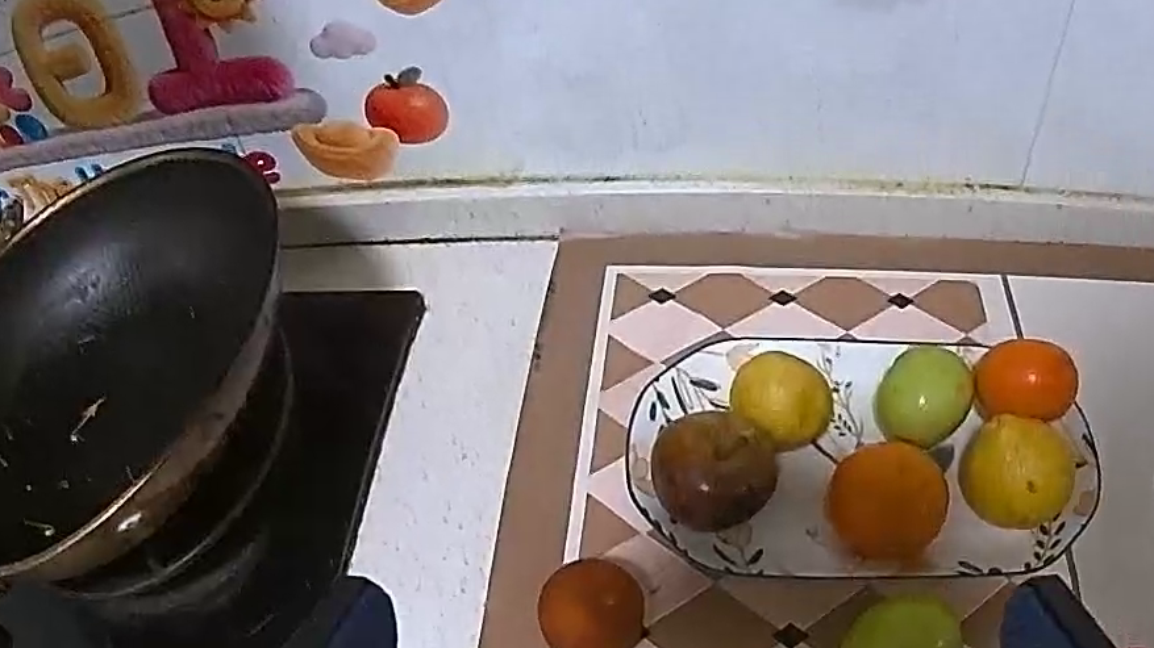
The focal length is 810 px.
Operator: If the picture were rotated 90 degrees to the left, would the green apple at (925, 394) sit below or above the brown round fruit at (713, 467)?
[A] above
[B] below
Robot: A
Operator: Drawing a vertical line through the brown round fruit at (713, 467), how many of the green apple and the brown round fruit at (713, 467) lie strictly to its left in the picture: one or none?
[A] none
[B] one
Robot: A
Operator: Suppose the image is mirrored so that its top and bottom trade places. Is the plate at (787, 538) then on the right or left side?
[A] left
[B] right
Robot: B
